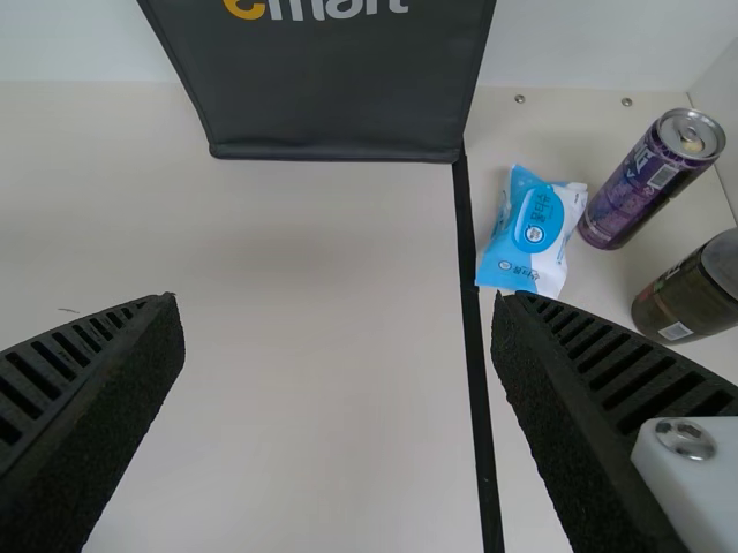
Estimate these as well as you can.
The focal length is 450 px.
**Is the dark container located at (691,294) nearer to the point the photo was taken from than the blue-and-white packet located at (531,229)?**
Yes.

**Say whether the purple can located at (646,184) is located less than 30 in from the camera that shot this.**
Yes.

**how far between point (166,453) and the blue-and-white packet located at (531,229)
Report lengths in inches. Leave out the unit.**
15.8

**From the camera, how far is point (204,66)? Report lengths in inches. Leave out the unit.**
17.2

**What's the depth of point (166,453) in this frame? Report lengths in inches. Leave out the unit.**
16.0

